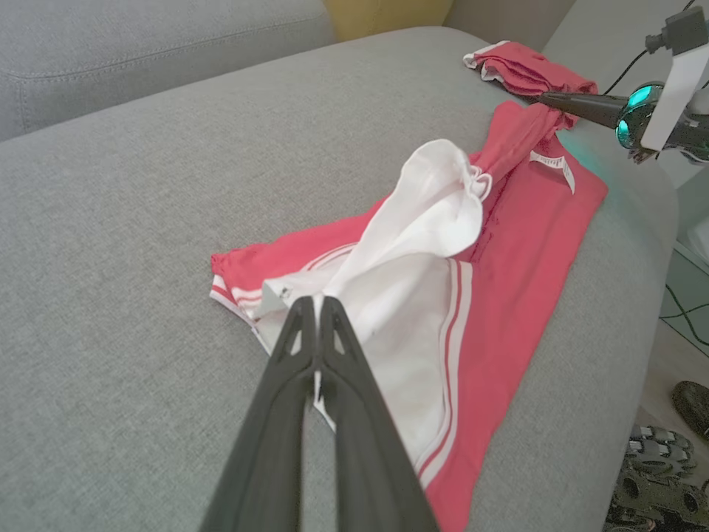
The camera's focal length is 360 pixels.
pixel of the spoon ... Spoon not found
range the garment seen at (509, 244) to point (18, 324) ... 0.332 m
